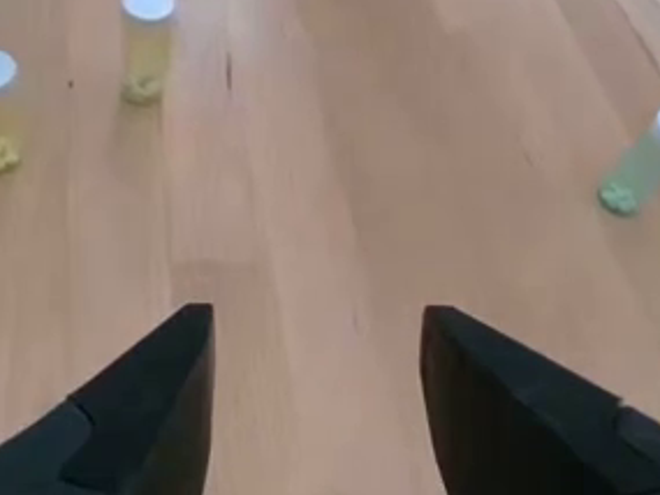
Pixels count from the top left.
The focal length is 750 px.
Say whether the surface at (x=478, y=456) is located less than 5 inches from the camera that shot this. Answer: yes
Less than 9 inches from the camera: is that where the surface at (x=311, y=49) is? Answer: no
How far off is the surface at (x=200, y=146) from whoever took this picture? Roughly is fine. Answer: About 15 inches.
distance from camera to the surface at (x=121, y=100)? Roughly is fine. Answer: About 16 inches from the camera.
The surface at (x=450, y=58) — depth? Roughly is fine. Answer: The camera is 19 inches from the surface at (x=450, y=58).
